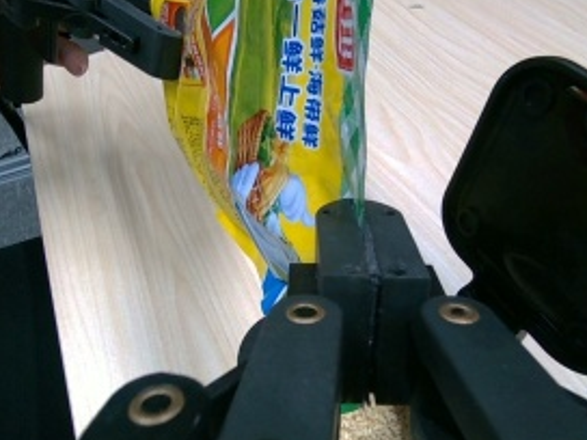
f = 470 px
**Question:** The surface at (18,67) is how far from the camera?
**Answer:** 278 millimeters

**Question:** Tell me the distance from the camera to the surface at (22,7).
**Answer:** 201 millimeters

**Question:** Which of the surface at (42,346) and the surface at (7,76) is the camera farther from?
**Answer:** The surface at (42,346)

